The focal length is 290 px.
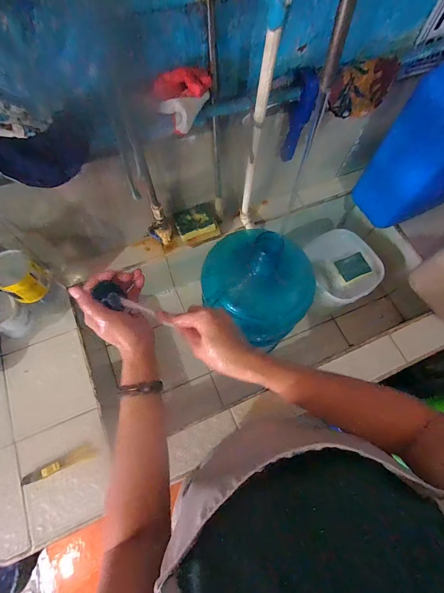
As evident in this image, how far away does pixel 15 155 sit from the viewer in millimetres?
434

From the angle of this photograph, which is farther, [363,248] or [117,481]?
[363,248]

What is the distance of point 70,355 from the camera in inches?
27.48

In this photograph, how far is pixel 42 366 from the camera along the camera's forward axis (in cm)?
69.1

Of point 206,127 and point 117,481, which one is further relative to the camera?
point 206,127

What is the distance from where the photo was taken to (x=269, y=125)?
0.661 meters

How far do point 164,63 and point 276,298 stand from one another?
0.455 metres

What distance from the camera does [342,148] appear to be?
0.867 meters

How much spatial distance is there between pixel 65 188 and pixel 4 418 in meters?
0.511

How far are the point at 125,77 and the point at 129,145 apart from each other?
0.330 ft

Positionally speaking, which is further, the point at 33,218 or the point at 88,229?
the point at 88,229

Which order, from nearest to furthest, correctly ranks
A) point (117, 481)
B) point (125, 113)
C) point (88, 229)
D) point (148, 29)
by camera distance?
point (117, 481) < point (148, 29) < point (125, 113) < point (88, 229)

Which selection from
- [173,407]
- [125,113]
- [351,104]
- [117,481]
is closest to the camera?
[117,481]

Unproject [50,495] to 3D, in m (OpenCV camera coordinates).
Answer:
(-0.343, 0.398, 0.589)

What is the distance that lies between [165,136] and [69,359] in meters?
0.536

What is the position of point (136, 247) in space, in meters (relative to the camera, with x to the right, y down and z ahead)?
(-0.232, -0.132, 0.801)

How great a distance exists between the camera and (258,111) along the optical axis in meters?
0.526

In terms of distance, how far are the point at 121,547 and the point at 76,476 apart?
1.259ft

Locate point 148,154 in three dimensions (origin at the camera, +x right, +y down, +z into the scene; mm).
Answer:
(-142, -273, 569)

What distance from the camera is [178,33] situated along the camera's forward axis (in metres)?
0.444

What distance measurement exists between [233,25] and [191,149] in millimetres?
218

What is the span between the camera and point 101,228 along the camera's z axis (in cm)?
73.2

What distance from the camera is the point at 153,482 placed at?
35.8 centimetres
